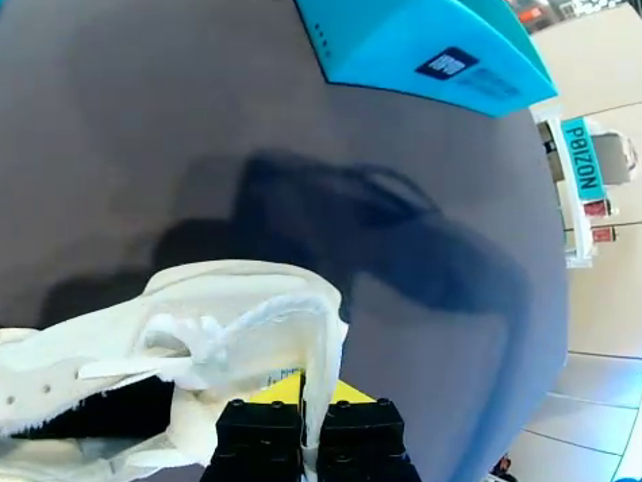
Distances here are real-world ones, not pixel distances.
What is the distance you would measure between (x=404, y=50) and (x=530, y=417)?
0.71m

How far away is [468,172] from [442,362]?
0.24 metres

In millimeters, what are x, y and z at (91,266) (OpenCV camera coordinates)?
(-149, 13, 141)

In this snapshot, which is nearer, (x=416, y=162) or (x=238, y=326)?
(x=238, y=326)

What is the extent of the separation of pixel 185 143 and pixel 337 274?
0.15 meters

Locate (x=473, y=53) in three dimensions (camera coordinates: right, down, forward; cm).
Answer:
(14.8, -18.7, 20.3)

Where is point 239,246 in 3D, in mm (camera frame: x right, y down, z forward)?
(-56, 3, 190)

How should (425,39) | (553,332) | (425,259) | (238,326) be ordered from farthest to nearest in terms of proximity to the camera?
(553,332)
(425,259)
(425,39)
(238,326)

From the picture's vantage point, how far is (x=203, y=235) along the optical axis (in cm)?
18.0

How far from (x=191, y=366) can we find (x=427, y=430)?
28.3 cm

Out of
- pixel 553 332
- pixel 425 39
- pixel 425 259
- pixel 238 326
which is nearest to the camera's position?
pixel 238 326

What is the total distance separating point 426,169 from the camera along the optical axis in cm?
28.8

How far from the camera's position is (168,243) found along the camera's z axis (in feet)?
0.55

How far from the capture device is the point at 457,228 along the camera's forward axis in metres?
0.30

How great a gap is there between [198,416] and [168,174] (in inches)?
6.00

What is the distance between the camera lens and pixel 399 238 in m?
0.26

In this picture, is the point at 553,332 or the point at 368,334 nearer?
the point at 368,334

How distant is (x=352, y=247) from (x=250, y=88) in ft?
0.52

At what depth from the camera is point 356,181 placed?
242mm

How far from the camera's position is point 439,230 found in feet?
0.94

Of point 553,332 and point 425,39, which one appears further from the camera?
point 553,332

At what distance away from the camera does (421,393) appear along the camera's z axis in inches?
9.95

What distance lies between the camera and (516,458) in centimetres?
148.9
